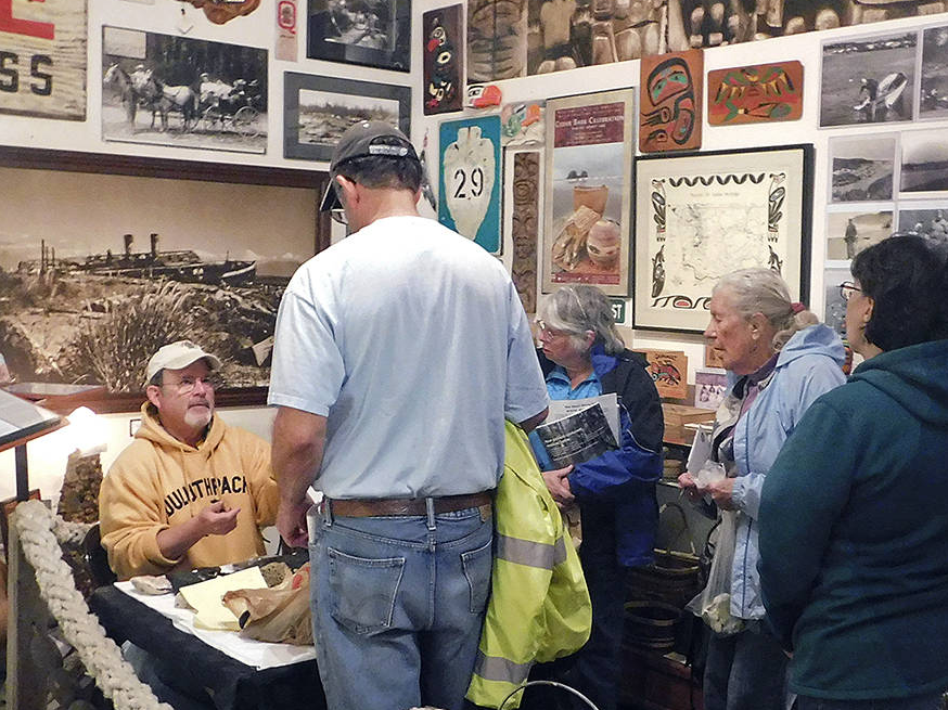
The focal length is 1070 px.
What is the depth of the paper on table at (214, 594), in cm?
293.2
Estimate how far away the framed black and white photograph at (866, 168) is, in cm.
366.2
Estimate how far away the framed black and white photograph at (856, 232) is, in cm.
369.7
